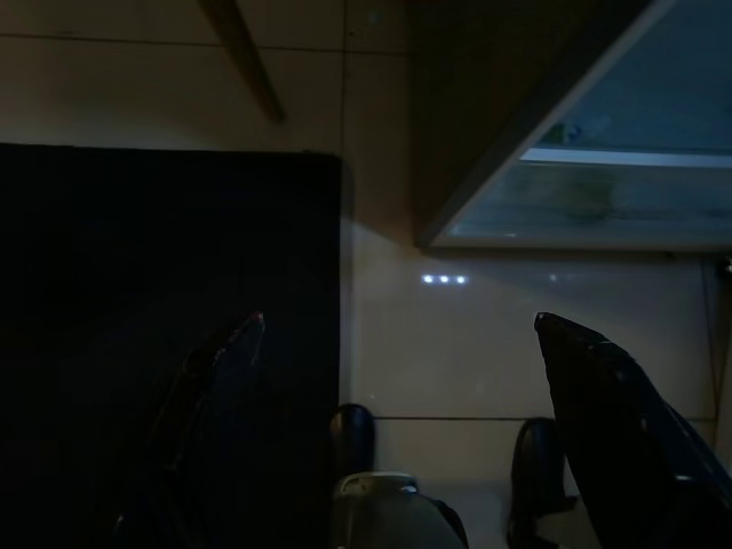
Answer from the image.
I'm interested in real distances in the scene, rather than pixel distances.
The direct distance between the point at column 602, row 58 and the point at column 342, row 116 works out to 52 centimeters.
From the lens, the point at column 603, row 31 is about 21 centimeters away.
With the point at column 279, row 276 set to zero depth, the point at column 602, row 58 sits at -43 centimeters.
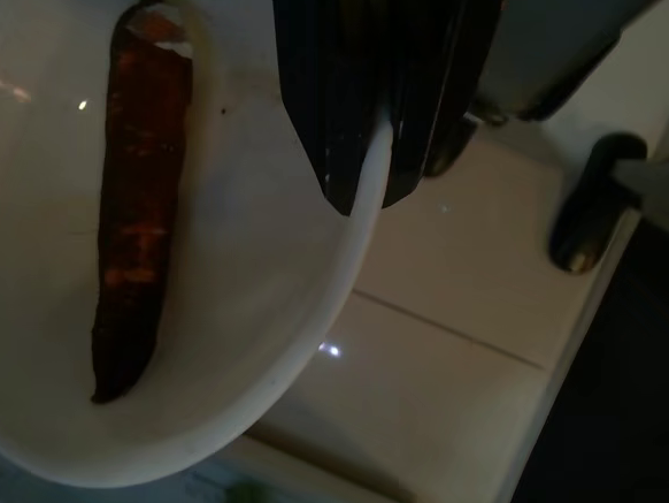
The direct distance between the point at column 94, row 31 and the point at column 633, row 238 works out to 69 centimeters.
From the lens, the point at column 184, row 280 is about 15 centimeters away.
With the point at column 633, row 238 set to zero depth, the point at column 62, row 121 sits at -46 centimeters.
